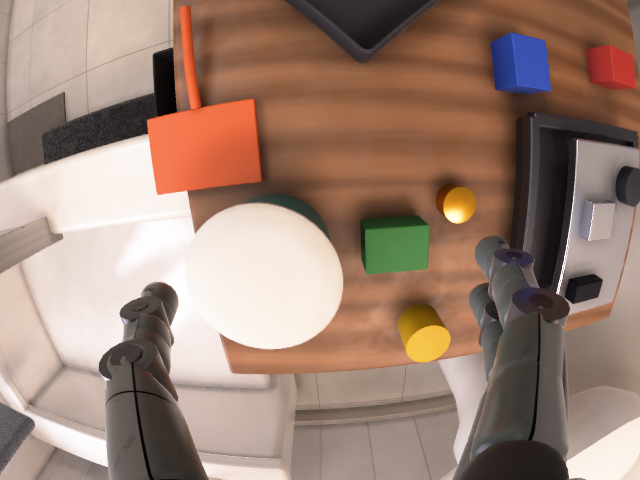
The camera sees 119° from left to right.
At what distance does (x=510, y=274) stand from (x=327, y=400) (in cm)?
162.8

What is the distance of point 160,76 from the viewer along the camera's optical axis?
0.728 metres

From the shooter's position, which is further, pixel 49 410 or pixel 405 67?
pixel 49 410

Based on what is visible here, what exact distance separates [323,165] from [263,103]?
0.093 metres

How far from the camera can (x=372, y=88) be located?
11.47 inches

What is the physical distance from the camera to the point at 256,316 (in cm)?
26.0

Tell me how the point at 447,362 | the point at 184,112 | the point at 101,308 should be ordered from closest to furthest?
1. the point at 184,112
2. the point at 447,362
3. the point at 101,308

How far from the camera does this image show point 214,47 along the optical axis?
0.275 metres

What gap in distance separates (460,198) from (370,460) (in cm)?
141.6

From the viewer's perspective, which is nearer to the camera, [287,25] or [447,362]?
[287,25]

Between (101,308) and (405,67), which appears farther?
(101,308)

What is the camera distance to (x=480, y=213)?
334 millimetres

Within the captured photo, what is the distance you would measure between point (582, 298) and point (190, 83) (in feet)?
1.653

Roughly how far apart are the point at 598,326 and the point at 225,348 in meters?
0.993

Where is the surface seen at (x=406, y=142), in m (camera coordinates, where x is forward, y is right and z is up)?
(0.309, 0.093, 0.104)

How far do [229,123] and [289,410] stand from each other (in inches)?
46.36

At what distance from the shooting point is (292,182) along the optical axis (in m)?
0.325

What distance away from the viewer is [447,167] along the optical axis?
31.7 cm

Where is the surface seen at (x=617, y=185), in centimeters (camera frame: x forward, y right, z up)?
(23.9, 35.4, 6.5)

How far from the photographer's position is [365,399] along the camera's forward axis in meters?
1.477

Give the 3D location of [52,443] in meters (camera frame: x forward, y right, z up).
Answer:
(0.901, -1.385, -1.054)

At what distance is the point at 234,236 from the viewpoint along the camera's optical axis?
0.239 metres

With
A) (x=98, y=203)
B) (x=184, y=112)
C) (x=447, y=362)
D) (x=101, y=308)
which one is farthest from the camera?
(x=101, y=308)
